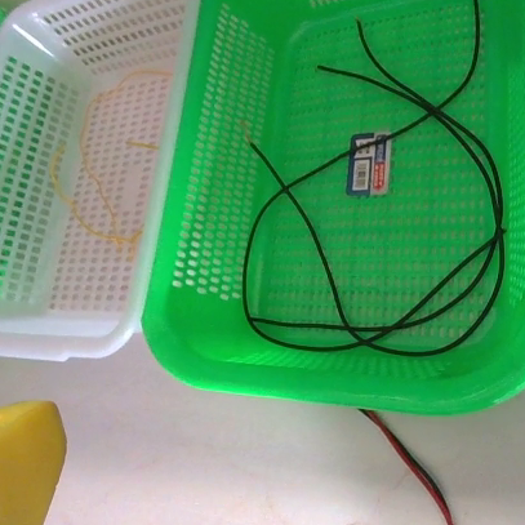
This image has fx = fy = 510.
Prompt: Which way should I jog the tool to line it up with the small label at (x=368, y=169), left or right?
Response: From what I can see, right.

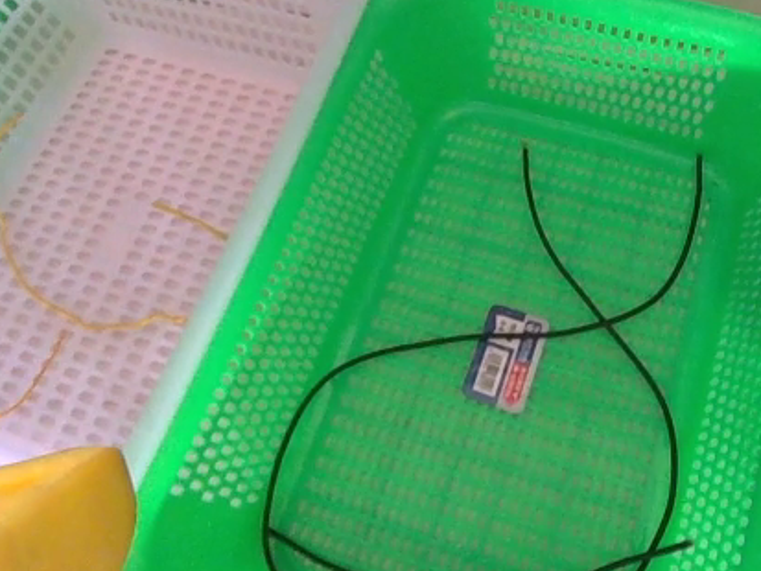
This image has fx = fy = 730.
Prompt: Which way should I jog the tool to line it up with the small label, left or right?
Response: From what I can see, right.

